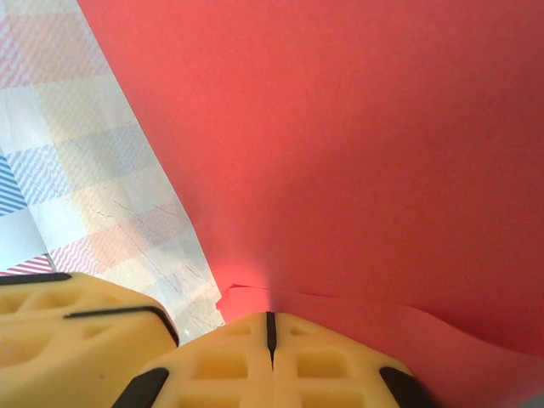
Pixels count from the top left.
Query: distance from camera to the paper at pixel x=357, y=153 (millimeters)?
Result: 54
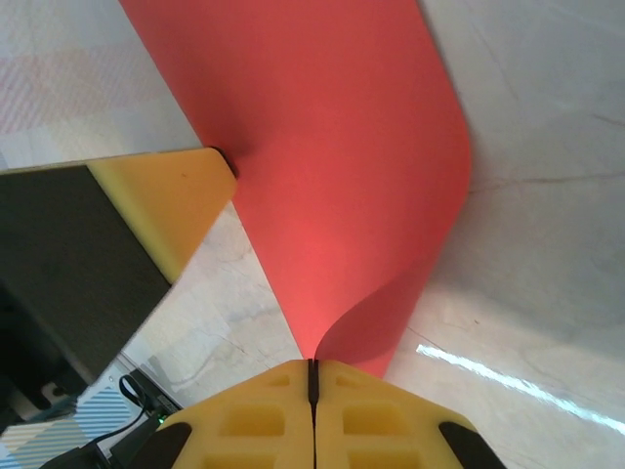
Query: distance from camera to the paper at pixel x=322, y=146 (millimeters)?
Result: 106
